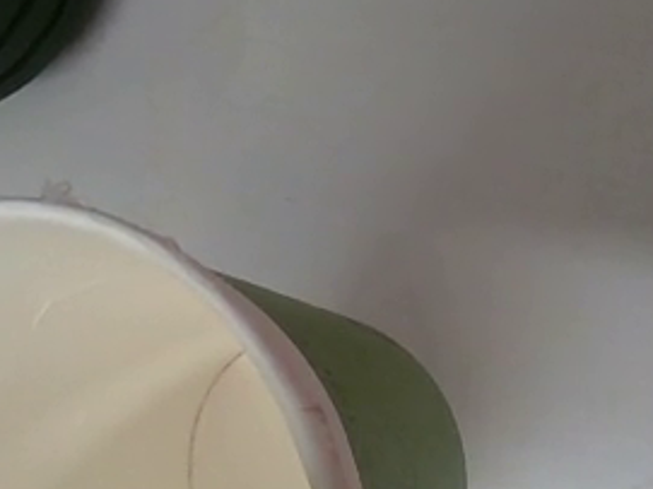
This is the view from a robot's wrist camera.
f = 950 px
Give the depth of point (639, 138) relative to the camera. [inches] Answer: 8.3 inches
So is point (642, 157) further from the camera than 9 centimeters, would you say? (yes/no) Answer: yes
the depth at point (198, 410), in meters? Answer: 0.190 meters
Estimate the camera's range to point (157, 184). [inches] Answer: 10.1 inches
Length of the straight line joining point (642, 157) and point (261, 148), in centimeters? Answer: 9.4 centimeters
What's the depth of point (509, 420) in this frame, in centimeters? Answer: 22.1 centimeters
